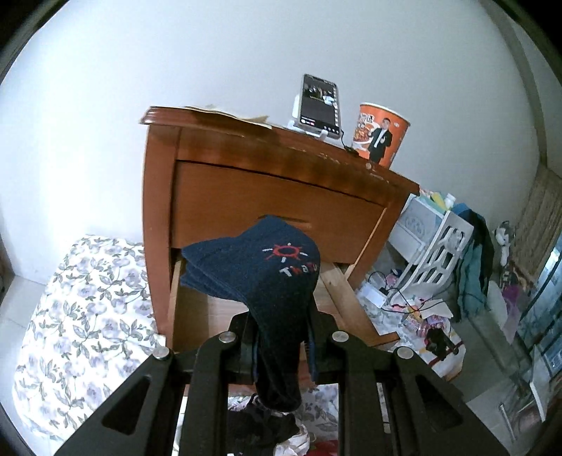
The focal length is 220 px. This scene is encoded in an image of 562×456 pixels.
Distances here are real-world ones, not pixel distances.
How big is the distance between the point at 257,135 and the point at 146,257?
0.27 metres

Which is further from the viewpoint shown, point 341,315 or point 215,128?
point 341,315

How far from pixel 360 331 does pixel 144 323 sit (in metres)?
0.51

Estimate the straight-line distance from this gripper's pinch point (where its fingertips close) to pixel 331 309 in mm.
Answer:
363

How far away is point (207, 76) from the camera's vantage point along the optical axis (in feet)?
1.47

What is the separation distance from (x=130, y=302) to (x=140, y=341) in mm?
126

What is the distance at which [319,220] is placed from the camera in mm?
371

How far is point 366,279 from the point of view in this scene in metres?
0.90

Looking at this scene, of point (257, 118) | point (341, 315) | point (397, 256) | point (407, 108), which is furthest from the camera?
point (397, 256)

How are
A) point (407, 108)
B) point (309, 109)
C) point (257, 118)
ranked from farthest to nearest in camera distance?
point (407, 108)
point (309, 109)
point (257, 118)

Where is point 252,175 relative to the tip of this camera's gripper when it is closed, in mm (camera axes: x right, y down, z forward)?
(-39, -128, 165)

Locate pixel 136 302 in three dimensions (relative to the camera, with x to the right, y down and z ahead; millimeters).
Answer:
(-393, 167, 478)

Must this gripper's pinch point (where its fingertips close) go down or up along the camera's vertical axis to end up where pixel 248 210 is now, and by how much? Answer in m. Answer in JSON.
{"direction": "up", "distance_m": 0.081}

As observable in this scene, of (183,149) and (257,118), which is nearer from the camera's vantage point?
(257,118)

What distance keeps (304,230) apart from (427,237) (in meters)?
0.66

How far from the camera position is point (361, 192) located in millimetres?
355

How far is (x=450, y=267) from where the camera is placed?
83.1cm

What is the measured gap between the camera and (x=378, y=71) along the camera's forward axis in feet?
1.70

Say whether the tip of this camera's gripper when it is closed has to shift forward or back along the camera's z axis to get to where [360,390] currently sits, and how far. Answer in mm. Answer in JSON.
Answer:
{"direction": "back", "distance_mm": 82}

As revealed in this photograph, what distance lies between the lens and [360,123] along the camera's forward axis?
1.158ft

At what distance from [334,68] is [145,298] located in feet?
2.92

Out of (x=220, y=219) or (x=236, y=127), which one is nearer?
(x=236, y=127)

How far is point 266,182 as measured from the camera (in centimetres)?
30.7

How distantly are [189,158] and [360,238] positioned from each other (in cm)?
34.7

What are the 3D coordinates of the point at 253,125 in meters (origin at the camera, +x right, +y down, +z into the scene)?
(-0.031, -0.136, 0.226)

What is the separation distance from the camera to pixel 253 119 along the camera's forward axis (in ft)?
0.68

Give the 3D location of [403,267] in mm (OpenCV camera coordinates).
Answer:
(741, 159, 1142)
